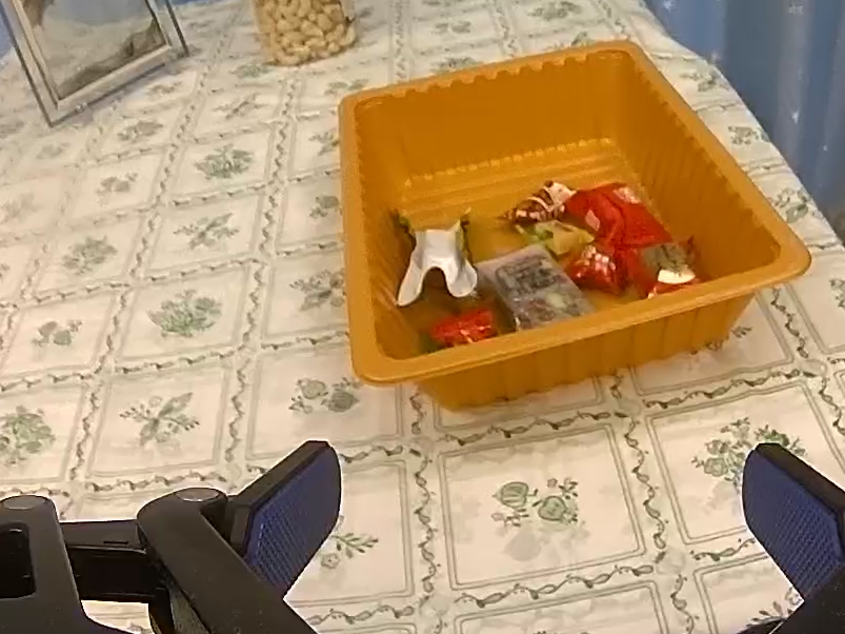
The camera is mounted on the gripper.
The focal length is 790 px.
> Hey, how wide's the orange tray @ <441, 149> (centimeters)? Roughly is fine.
For the orange tray @ <441, 149>, the width is 21 centimeters.
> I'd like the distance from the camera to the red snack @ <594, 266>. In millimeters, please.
The red snack @ <594, 266> appears at a camera distance of 432 millimeters.
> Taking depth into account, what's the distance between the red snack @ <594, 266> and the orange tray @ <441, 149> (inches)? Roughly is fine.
A string stretched from the red snack @ <594, 266> to the orange tray @ <441, 149> would measure 7 inches.
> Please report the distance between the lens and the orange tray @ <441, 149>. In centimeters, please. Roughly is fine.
The z-distance from the camera to the orange tray @ <441, 149> is 54 centimeters.
